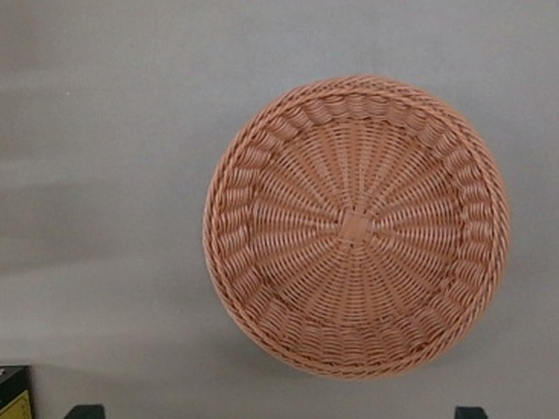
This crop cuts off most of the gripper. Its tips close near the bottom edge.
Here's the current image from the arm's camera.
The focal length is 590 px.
Q1. how far do I still have to push forward to be even with the basket @ (355, 226)
Answer in cm.
A1. 44.3 centimetres

Q2. Where does the basket @ (355, 226) sit laterally compared with the fingertips? Answer in cm.
A2. right by 4.2 centimetres

